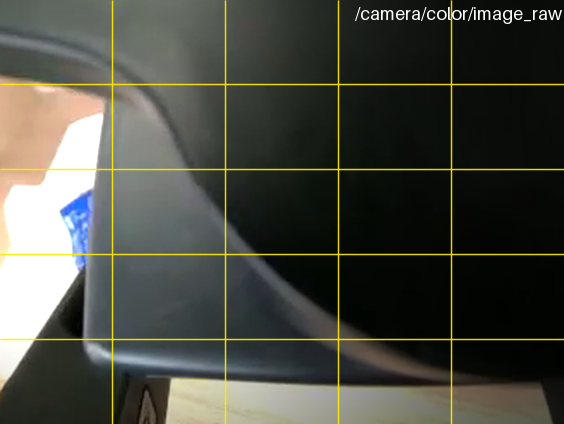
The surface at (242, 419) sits 48.8 cm from the camera.
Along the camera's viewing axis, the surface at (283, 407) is 48.0 cm out.
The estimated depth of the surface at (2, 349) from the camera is 64.2 cm.
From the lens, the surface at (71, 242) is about 61.4 cm away.
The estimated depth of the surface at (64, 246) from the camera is 62.5 cm.
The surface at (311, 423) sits 46.5 cm from the camera.
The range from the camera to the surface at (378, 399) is 45.3 cm.
